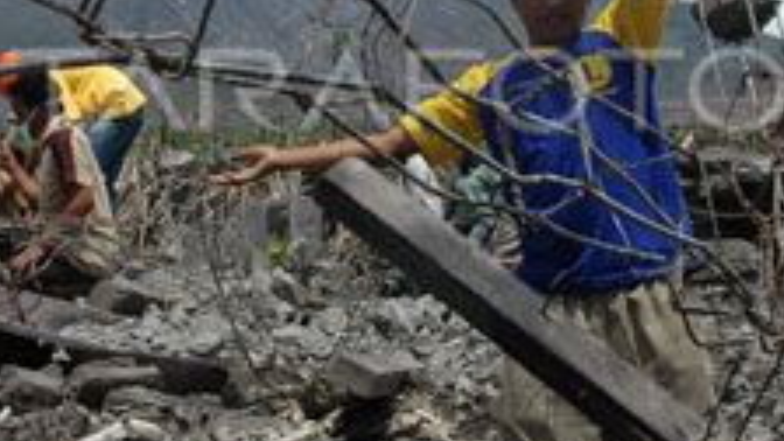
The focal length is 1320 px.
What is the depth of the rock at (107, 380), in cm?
487.9
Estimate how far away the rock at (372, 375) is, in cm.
412.1
